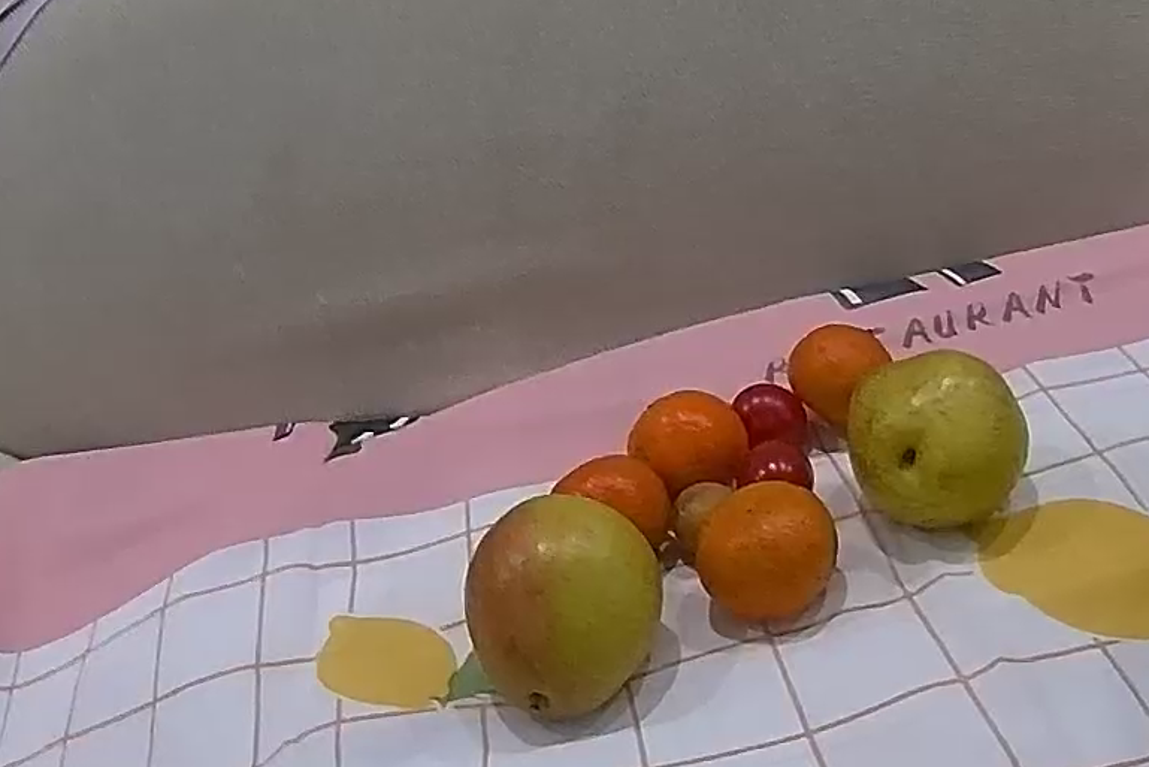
**Question:** Does a rightward nudge carry the green pear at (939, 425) away from the centre or toward the centre of the image?
**Answer:** away from the centre

**Question:** If someone accidentally deleted half the image and the green pear survived, which half went, right or left?
**Answer:** left

